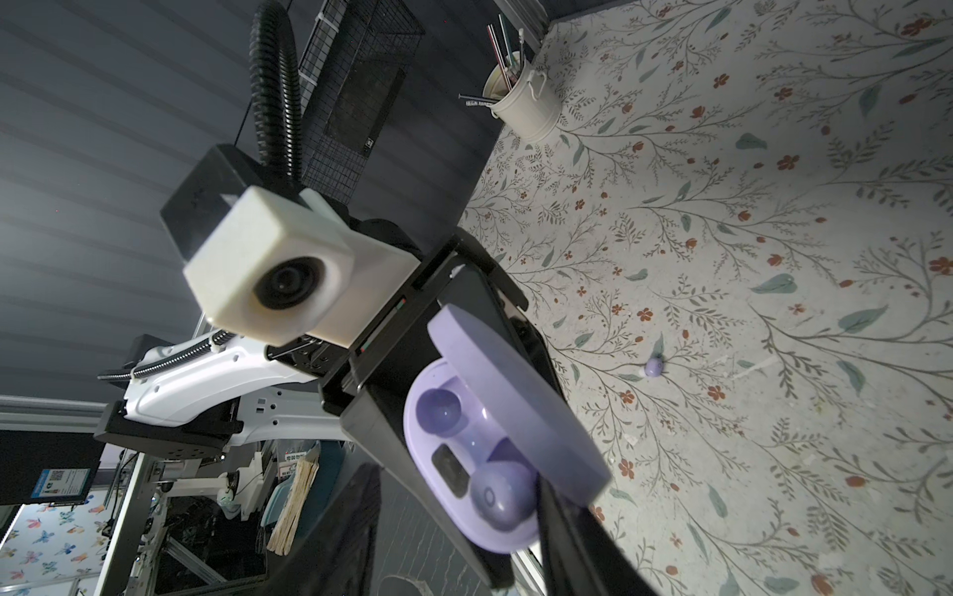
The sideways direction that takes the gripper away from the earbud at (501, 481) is left.
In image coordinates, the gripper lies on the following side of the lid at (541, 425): left.
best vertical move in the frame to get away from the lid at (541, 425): down
